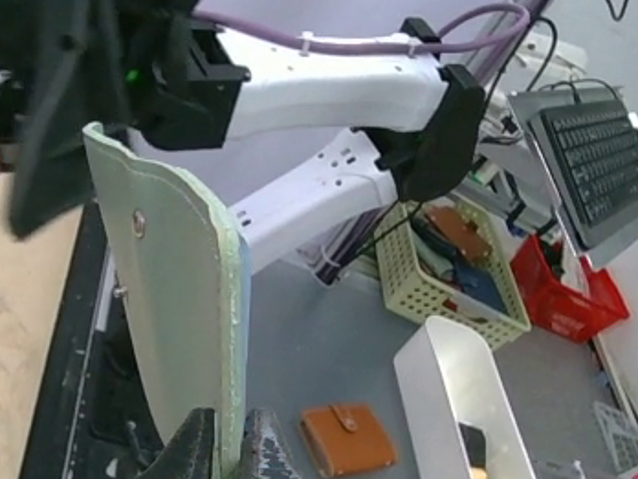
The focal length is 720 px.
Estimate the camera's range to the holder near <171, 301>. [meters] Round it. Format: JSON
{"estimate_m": 0.16}
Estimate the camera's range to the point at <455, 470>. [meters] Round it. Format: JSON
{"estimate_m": 0.75}
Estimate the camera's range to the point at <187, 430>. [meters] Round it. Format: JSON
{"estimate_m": 0.12}
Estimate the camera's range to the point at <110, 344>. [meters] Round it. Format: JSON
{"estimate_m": 0.70}
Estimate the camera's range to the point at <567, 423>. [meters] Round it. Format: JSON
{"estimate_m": 2.61}
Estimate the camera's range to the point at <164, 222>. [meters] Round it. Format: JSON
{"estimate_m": 0.15}
